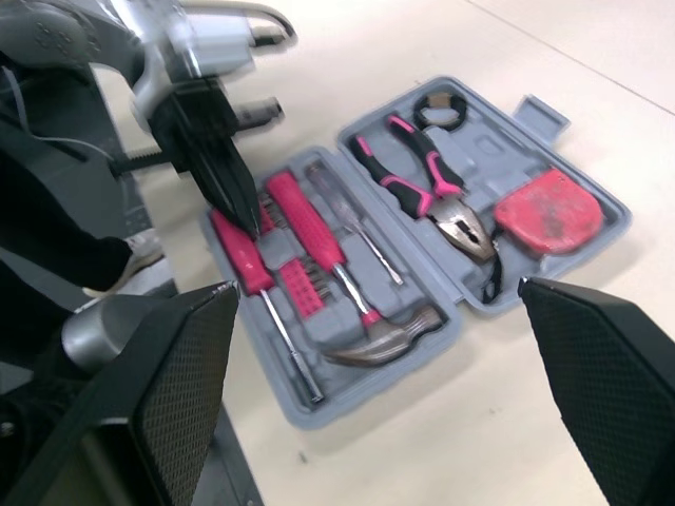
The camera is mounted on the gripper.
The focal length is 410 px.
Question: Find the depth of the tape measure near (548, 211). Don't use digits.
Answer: twenty-seven centimetres

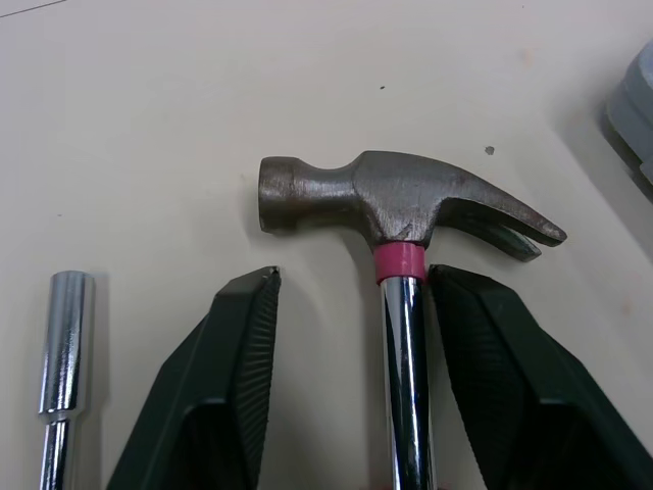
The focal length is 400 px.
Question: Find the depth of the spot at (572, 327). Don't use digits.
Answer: ten centimetres

